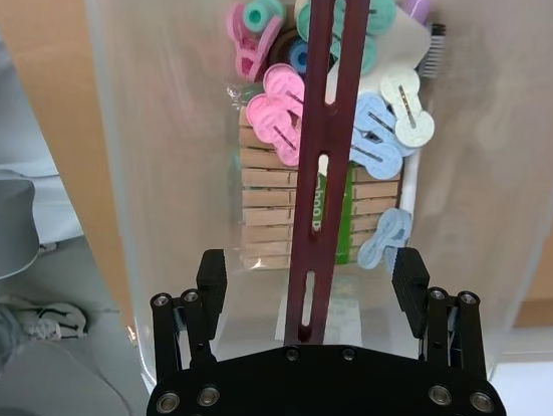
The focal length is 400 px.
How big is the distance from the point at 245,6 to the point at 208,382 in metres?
0.238

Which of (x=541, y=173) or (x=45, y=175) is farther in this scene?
(x=45, y=175)

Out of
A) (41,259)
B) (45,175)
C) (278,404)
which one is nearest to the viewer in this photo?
(278,404)

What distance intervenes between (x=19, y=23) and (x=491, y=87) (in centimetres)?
37.3

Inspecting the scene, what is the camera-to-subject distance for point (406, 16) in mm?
250

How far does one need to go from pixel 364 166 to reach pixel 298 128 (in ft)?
0.175

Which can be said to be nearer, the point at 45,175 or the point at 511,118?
the point at 511,118

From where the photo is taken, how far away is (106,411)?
1277 mm

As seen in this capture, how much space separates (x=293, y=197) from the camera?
31.1 cm

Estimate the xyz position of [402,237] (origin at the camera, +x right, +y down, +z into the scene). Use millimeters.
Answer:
(101, 24, 311)

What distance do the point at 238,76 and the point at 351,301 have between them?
0.643ft

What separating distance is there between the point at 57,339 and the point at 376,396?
1.195 metres

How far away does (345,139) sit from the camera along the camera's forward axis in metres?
0.143

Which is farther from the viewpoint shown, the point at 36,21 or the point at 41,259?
the point at 41,259

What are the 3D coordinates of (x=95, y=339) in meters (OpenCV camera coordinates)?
(-0.531, 0.385, 1.147)

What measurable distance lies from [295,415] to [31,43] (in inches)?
14.30

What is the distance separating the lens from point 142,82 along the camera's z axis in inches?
12.71

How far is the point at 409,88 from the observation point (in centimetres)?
26.0

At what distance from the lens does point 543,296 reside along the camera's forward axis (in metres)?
0.345

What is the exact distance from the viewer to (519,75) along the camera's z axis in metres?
0.279

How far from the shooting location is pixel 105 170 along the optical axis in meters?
0.367

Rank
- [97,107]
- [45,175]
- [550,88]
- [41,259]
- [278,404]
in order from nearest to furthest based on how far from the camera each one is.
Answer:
[278,404]
[550,88]
[97,107]
[45,175]
[41,259]

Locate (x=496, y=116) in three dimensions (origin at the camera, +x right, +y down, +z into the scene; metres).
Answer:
(0.165, -0.069, 0.292)
